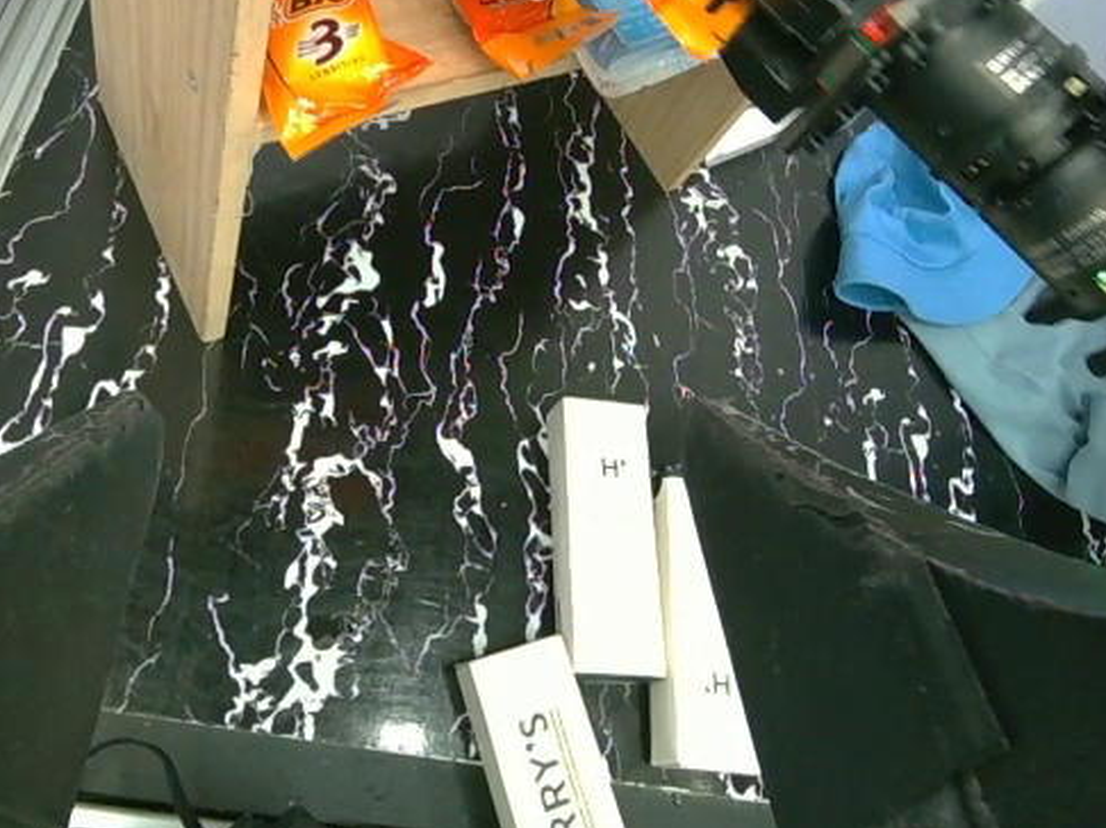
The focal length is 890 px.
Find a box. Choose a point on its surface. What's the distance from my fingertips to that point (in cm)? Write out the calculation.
Where the fingertips would meet: at (426, 419), depth ≈ 14.9 cm
Box: at (542, 763), depth ≈ 46.2 cm
Forward = object depth − fingertip depth = 46.2 − 14.9 = 31.3 cm
Right of the fingertips ≈ 5.7 cm
Down from the fingertips ≈ 22.2 cm
Distance = √(forward² + right² + down²) = √(31.3² + 5.7² + 22.2²) = 38.8 cm
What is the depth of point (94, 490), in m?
0.118
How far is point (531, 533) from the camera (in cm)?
55.5
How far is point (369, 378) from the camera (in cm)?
57.4
